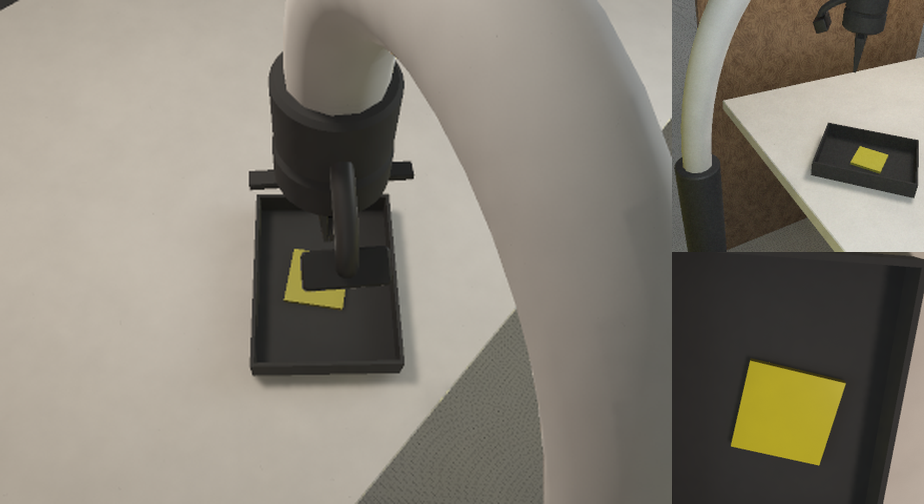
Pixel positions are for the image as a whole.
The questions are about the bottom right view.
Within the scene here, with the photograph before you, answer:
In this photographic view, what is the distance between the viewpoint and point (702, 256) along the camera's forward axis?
0.27 meters

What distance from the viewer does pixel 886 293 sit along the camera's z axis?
279 millimetres

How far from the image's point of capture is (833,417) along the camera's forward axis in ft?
0.99

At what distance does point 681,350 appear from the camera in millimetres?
288

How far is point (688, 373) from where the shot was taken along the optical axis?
293 mm

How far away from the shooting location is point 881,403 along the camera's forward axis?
1.000ft

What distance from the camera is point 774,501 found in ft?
1.08

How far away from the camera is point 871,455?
31.9 centimetres
